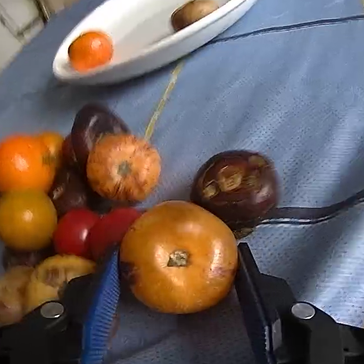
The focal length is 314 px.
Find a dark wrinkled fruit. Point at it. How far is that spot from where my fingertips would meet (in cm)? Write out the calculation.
Where the fingertips would meet: at (181, 258), depth ≈ 12.9 cm
Dark wrinkled fruit: at (236, 189), depth ≈ 13.1 cm
Ahead = object depth - fingertip depth = 13.1 - 12.9 = 0.2 cm
Right of the fingertips ≈ 2.3 cm
Down from the fingertips ≈ -2.9 cm
Total distance = √(ahead² + right² + down²) = √(0.2² + 2.3² + (-2.9)²) = 3.7 cm
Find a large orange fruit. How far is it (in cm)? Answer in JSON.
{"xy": [180, 258], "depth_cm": 10.6}
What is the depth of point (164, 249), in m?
0.107
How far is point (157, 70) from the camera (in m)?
0.264
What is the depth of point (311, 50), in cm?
19.2
